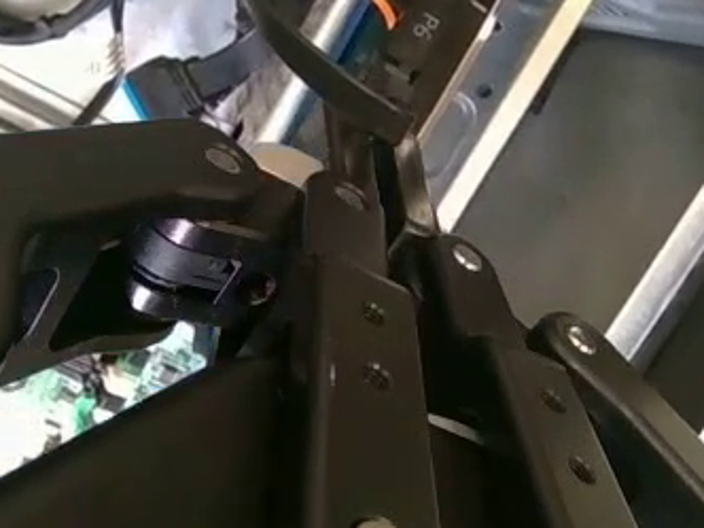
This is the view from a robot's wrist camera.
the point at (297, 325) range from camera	0.093 metres
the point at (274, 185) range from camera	0.119 metres
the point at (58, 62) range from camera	0.297 metres
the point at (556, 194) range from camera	0.267 metres
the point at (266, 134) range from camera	0.168 metres
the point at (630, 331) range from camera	0.175 metres
